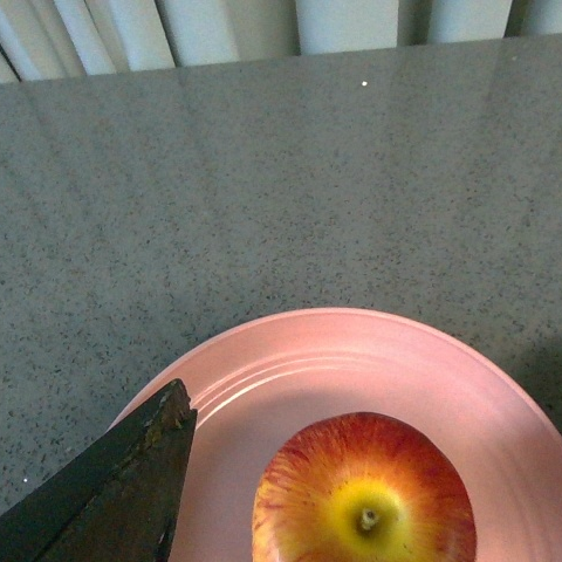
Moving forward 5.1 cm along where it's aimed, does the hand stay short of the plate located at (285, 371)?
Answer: yes
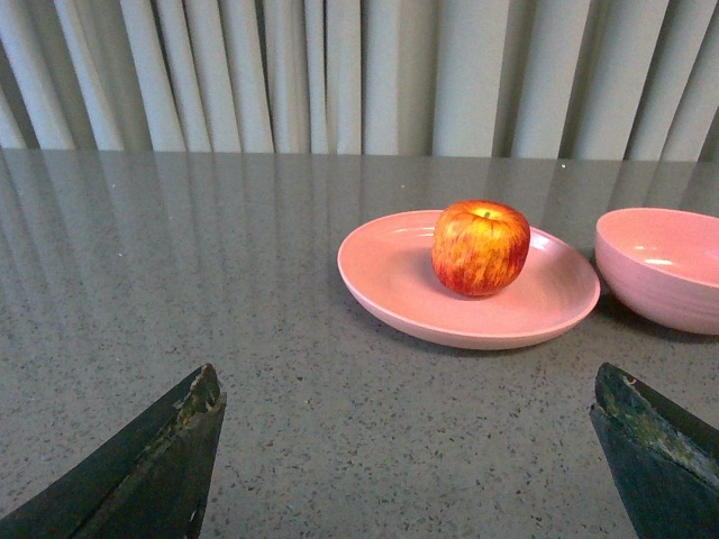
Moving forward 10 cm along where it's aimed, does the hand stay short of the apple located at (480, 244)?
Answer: yes
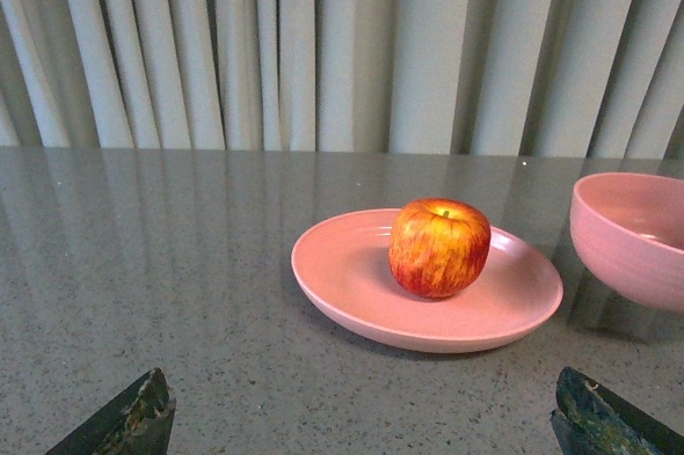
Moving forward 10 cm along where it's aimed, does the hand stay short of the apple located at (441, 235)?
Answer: yes
